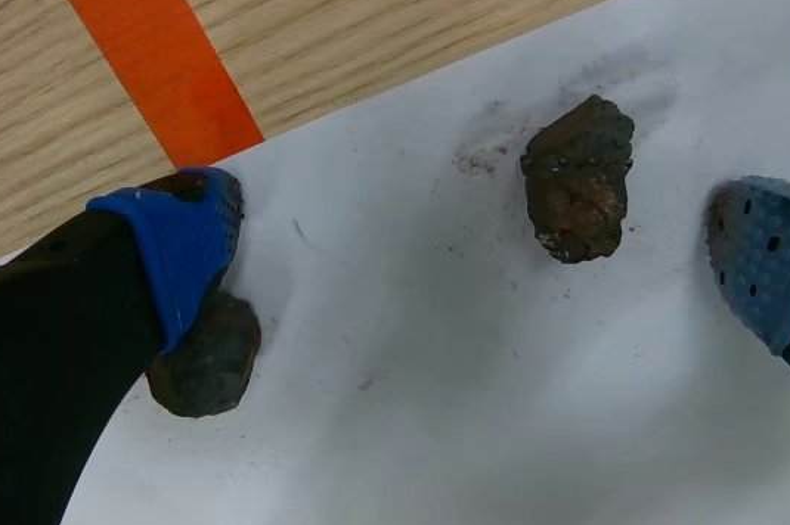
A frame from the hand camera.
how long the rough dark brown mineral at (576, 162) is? I'd put the rough dark brown mineral at (576, 162) at 29 mm.
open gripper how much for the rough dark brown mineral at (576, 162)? Maybe 17 mm.
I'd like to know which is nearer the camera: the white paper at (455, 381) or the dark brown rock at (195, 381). Pretty sure it's the dark brown rock.
